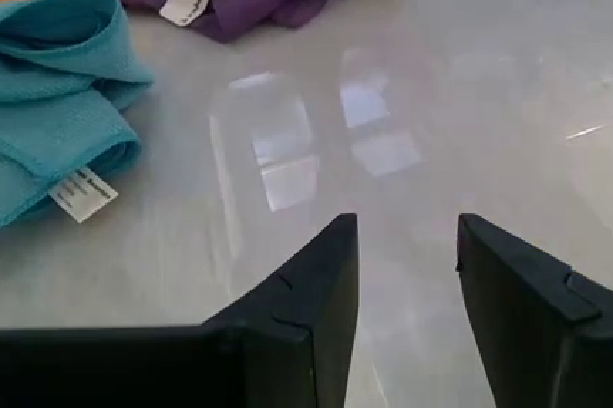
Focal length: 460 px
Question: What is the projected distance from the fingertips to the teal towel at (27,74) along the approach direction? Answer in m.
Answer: 0.131 m

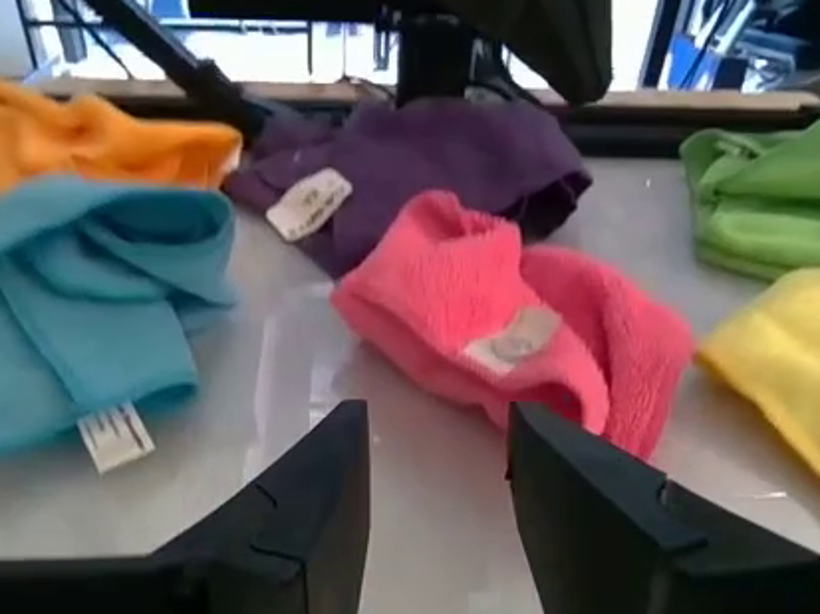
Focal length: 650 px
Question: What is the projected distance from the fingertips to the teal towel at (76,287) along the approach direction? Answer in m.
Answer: 0.145 m

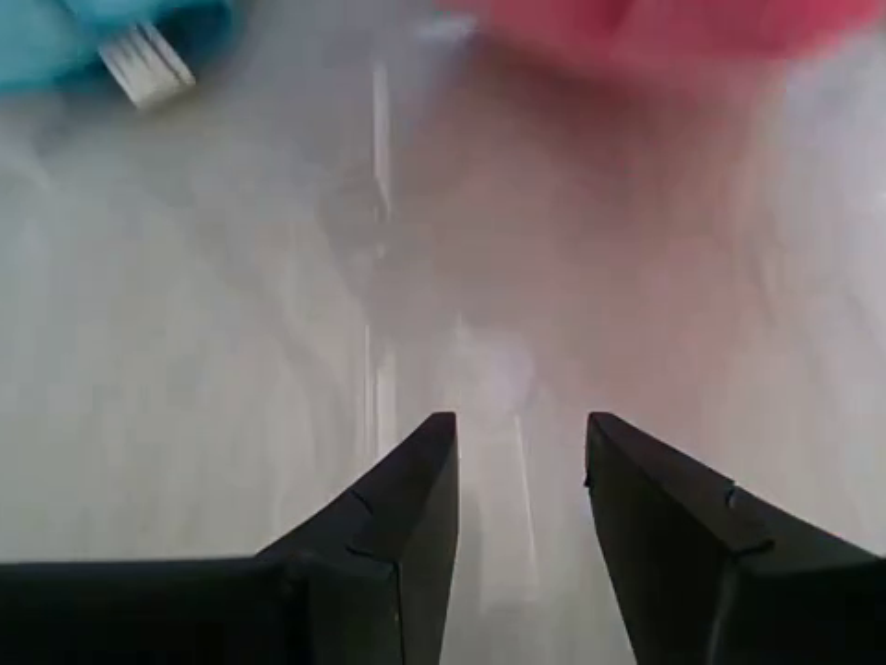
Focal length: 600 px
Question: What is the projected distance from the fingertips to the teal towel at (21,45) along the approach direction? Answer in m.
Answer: 0.104 m

